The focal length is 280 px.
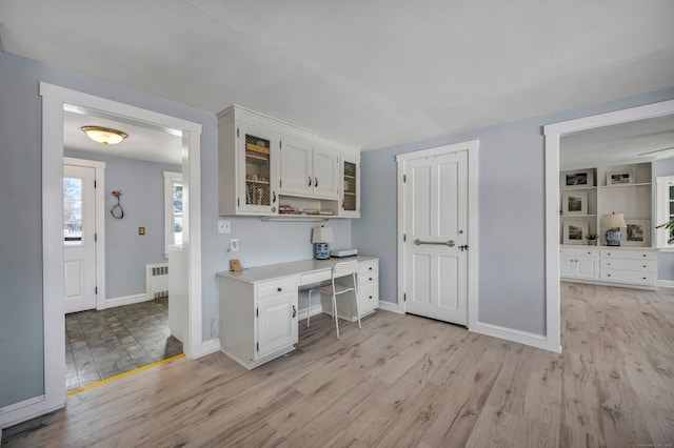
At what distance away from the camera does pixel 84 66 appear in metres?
1.93

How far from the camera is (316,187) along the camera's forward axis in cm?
338

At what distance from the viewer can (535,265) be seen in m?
2.87

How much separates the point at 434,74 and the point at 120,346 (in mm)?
3831

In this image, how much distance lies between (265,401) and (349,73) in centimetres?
244

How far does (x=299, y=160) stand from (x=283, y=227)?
0.85m

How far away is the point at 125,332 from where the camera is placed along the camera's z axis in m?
3.21

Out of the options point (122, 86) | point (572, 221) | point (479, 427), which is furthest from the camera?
point (572, 221)

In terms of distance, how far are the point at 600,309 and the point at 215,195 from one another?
5.31m

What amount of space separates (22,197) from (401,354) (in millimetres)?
3140

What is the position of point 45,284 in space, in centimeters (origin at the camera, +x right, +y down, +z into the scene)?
(-195, 41, 188)

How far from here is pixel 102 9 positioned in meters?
1.42

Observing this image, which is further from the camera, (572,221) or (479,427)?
(572,221)

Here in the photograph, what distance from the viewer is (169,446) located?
1.60 meters

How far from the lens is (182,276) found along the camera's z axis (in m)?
2.74

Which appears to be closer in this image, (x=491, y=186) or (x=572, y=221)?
(x=491, y=186)

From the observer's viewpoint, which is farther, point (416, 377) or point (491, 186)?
point (491, 186)

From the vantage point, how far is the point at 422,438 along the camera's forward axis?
5.49ft

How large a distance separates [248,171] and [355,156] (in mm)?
1732

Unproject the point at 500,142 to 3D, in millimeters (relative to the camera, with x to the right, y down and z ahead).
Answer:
(1776, -885, 3047)

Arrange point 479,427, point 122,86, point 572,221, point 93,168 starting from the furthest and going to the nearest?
point 572,221 > point 93,168 > point 122,86 > point 479,427

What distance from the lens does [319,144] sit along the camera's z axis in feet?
11.2

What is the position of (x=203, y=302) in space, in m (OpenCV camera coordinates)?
(-1.28, 0.75, 2.69)
